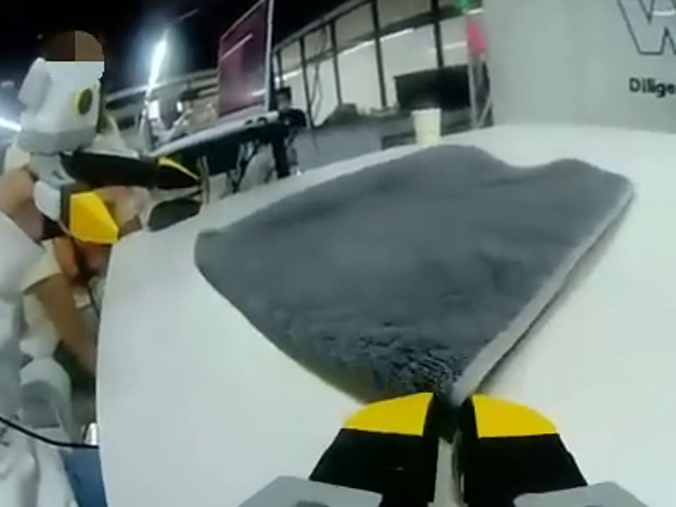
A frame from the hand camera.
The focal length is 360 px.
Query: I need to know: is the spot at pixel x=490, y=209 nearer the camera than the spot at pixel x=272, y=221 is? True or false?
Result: True.
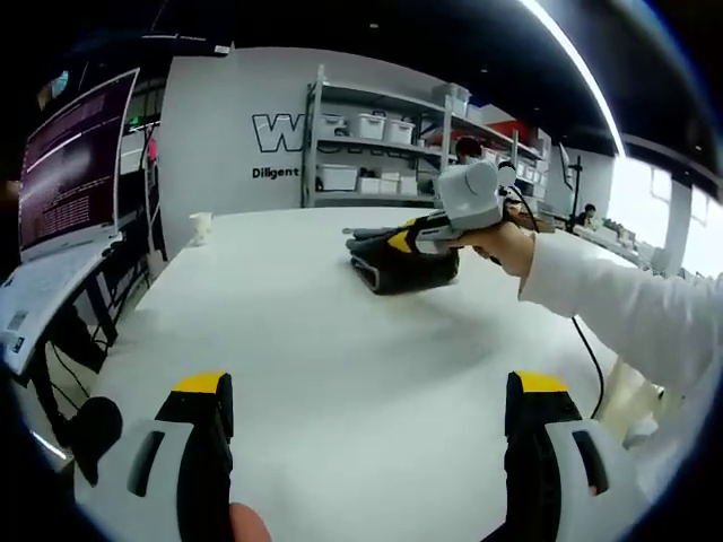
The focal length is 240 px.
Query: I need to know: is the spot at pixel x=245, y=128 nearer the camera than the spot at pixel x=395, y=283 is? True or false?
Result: False.
